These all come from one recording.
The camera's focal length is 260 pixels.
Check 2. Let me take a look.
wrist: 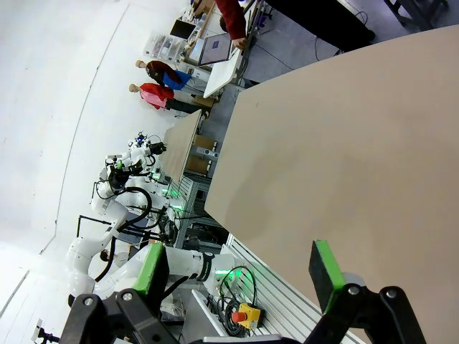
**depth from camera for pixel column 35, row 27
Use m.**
3.34 metres

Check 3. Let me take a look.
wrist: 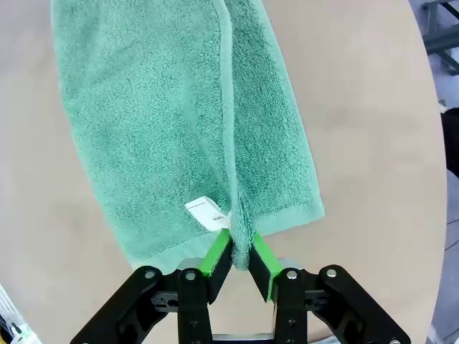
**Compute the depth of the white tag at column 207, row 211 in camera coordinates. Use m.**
0.21 metres

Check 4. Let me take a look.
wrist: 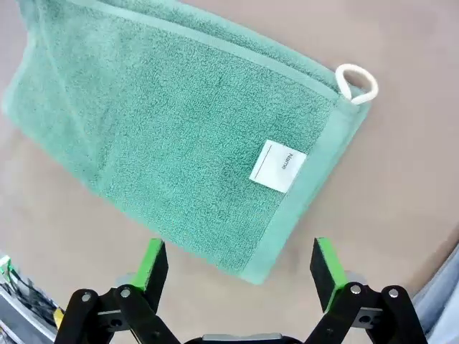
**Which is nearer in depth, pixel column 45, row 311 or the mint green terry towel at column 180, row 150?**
The mint green terry towel at column 180, row 150

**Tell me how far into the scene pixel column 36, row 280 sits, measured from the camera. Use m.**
0.32 metres

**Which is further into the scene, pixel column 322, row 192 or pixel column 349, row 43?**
Pixel column 322, row 192

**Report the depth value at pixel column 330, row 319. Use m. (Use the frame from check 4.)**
0.08 metres

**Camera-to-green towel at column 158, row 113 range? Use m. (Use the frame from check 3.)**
0.19 metres

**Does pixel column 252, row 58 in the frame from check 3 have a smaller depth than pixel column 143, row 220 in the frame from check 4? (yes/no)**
Yes

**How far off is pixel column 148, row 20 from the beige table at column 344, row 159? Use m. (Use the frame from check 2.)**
5.09 metres

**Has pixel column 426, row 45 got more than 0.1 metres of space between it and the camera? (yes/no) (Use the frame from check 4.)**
Yes

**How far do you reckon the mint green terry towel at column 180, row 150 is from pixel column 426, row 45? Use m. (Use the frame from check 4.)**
0.22 metres

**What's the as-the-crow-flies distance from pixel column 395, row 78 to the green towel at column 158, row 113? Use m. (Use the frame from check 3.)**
0.20 metres

